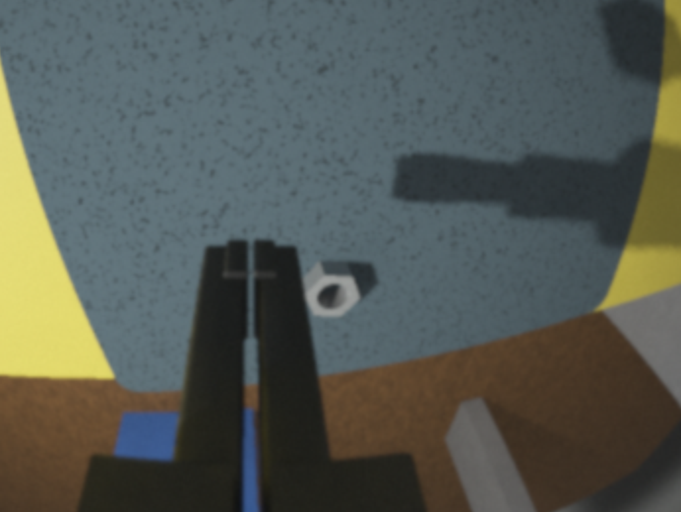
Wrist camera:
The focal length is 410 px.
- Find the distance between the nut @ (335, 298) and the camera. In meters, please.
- roughly 0.223m
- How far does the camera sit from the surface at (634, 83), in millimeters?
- roughly 202mm
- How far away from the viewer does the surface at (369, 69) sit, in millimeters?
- roughly 168mm
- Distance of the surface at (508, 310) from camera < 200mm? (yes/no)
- no
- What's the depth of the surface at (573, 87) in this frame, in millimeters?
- roughly 194mm
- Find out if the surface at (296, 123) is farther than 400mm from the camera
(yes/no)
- no
